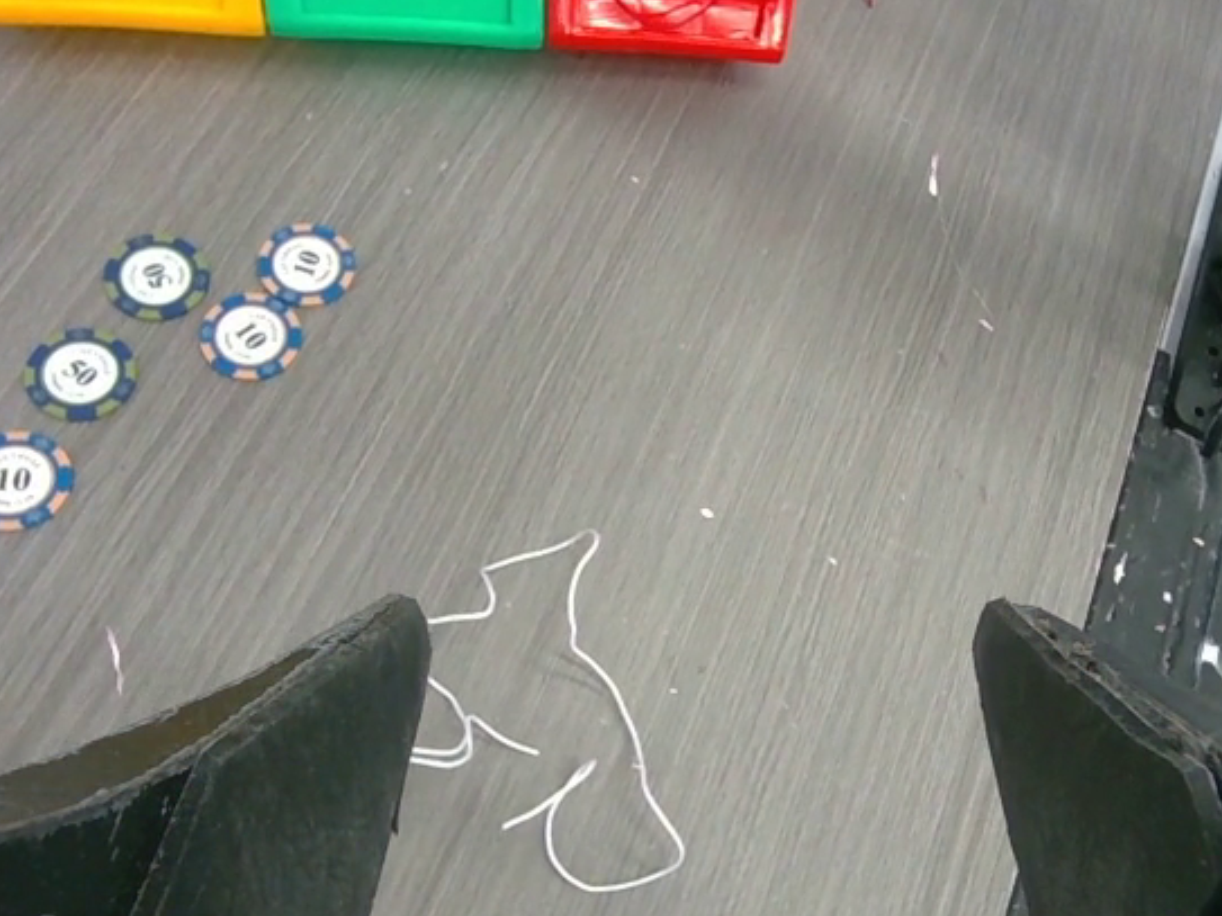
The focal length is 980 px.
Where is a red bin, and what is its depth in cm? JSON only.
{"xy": [676, 5], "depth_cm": 46.8}
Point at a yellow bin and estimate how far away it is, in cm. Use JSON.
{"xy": [100, 1], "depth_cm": 40.5}
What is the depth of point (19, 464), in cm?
37.6
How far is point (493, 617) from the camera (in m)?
0.404
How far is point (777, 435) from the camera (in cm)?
46.1
